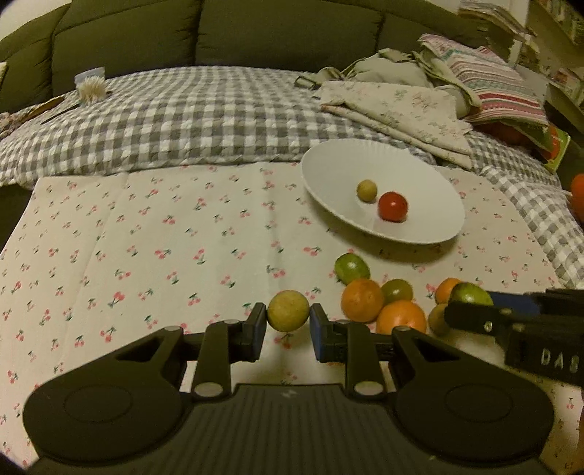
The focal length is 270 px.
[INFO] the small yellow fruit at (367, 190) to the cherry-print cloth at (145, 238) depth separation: 57 millimetres
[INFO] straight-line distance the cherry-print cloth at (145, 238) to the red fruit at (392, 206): 277 millimetres
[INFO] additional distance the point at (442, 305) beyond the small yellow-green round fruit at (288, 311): 73 millimetres
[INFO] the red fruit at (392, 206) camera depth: 293 millimetres
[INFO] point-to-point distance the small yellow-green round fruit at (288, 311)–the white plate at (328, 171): 239 millimetres
